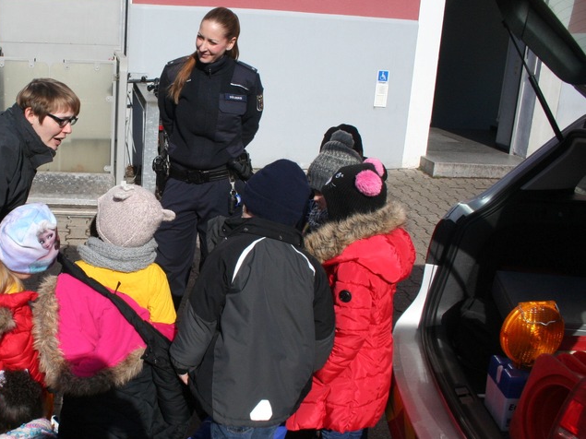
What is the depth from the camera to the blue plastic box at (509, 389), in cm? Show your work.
Edge pixels: (524, 369), (501, 431)
Real size parallel to the image plane ≈ 23.8 cm
Apparent size = √((524 - 501)² + (431 - 369)²) = 66 px
Focal length ≈ 740 px
Depth = focal length · real size / apparent size = 740 · 23.8 / 66 = 266.8 cm
